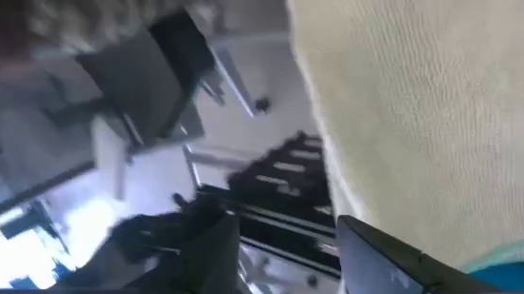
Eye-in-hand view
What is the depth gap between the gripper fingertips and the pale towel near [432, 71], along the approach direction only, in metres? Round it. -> The pale towel near [432, 71] is 0.05 m ahead.
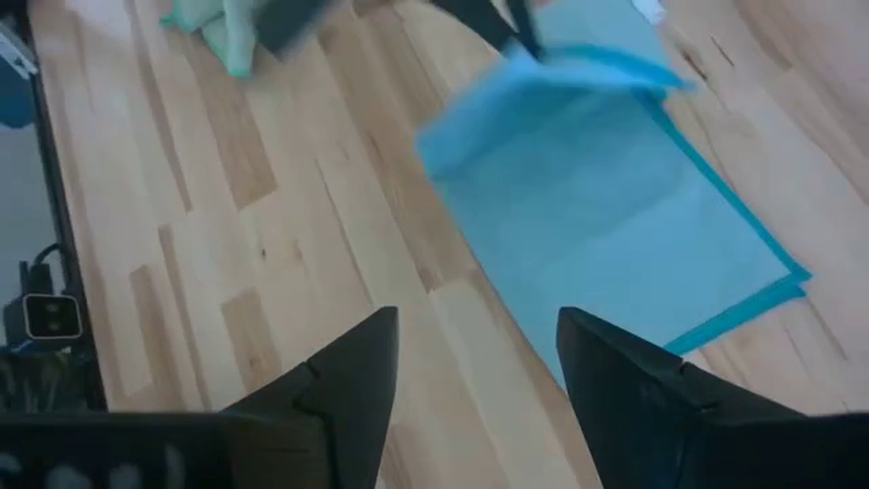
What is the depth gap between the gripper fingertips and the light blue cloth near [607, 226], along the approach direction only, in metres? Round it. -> The light blue cloth near [607, 226] is 0.21 m ahead.
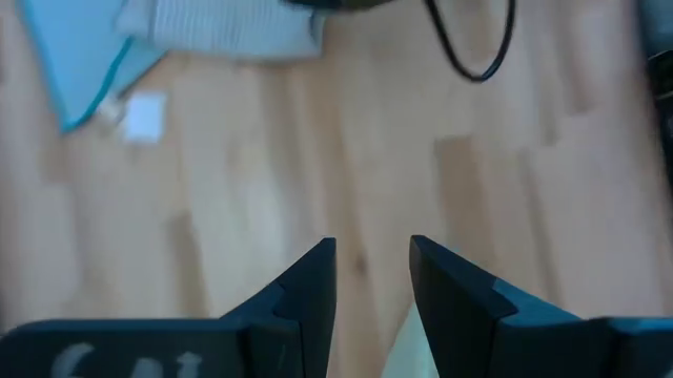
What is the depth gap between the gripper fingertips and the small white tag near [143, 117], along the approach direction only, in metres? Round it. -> The small white tag near [143, 117] is 0.27 m ahead.
